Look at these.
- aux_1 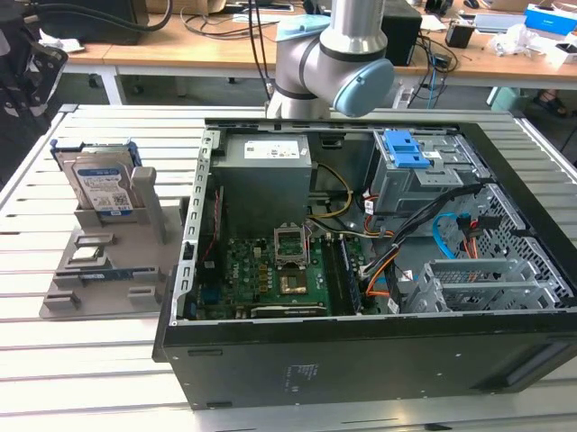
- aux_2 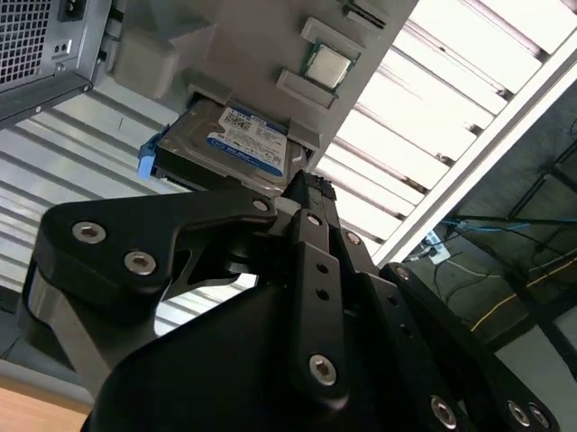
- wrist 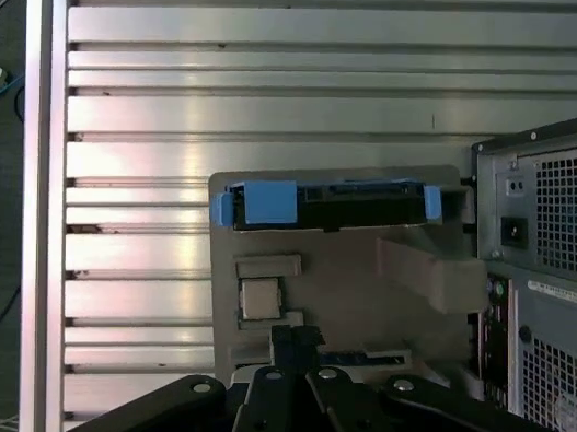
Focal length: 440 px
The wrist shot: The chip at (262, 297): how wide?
approx. 3.3 cm

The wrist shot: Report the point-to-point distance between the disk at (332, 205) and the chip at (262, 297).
approx. 16.3 cm

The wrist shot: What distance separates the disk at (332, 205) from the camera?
approx. 22.3 cm

